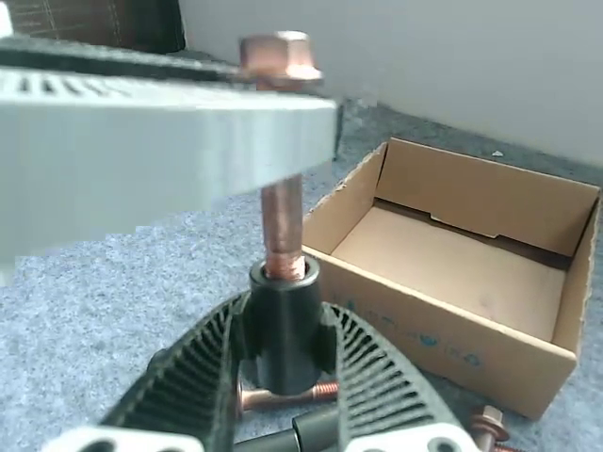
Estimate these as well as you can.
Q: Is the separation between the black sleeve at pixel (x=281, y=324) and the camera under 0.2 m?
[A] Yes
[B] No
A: [A]
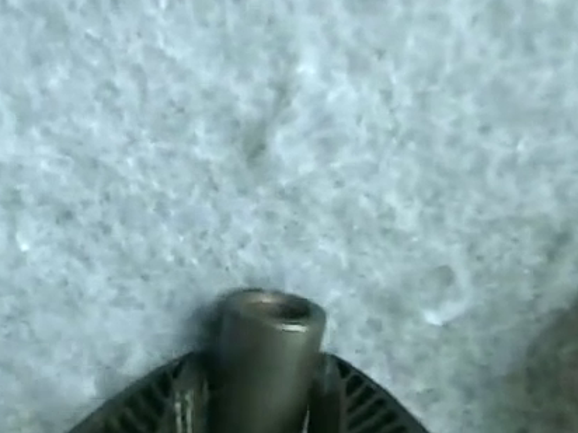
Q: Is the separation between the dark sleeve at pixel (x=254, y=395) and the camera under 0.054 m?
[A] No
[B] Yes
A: [A]
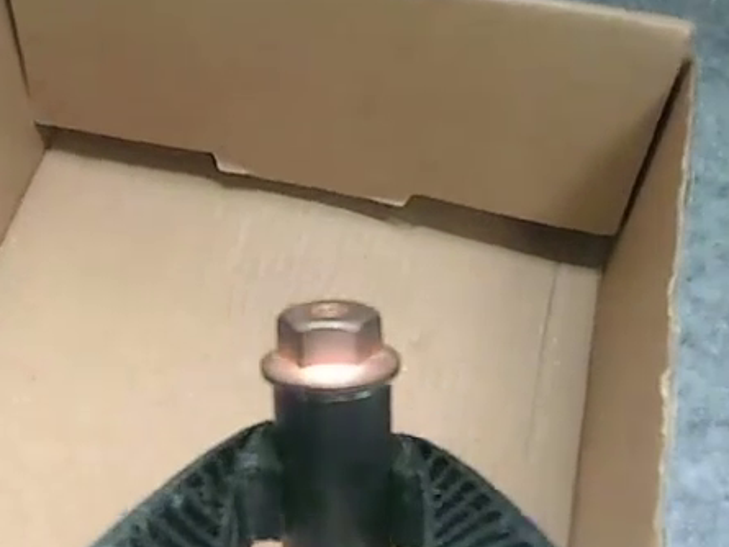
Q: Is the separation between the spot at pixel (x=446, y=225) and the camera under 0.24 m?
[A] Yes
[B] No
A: [A]
